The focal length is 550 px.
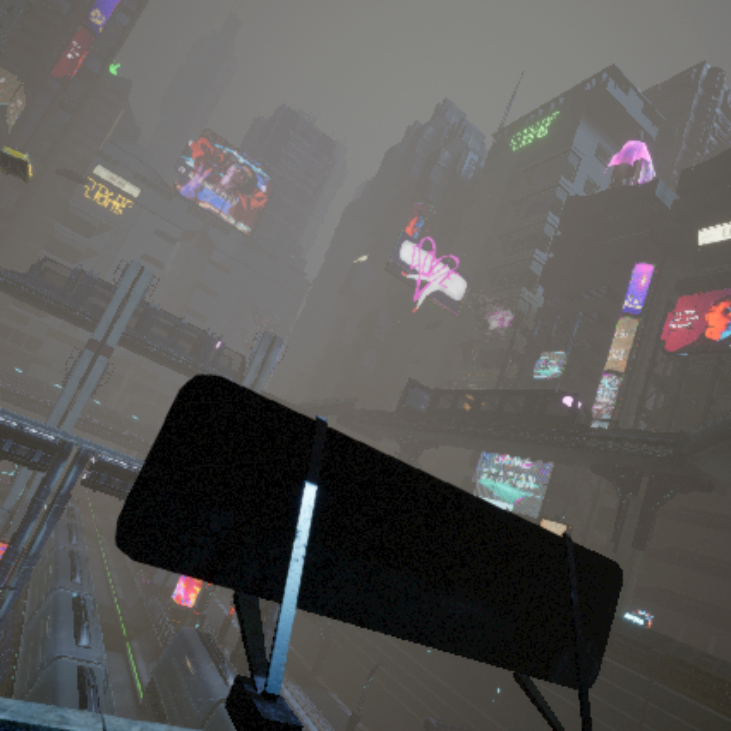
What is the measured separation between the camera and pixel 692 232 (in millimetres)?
49459

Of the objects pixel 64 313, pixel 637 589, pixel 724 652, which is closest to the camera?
pixel 724 652

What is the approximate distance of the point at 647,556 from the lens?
41.0 meters

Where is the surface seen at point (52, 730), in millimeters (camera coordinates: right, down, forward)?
(-2128, 2479, 3654)

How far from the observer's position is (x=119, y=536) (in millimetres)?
5394

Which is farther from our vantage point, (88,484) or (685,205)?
(685,205)

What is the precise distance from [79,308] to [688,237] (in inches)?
2145

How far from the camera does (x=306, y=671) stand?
46337mm

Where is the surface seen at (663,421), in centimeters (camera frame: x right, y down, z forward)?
(2398, 455, 4460)

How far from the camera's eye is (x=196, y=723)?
2667cm

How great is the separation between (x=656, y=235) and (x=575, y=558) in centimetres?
5646

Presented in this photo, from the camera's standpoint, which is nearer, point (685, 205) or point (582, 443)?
point (582, 443)

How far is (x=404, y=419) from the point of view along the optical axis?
54.8 meters

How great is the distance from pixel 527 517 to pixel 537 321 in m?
20.9

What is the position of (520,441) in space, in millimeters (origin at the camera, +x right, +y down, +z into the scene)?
(11644, 5782, 41352)

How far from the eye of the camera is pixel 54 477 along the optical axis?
85.6 feet

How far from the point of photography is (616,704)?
26.8 m

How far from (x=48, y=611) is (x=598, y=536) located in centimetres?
4568

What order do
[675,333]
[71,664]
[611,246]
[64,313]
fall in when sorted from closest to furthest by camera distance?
1. [71,664]
2. [675,333]
3. [64,313]
4. [611,246]

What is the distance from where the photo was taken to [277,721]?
4.44 m

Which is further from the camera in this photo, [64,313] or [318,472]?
[64,313]

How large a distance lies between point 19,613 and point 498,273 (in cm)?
6853

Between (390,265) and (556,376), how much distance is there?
109ft
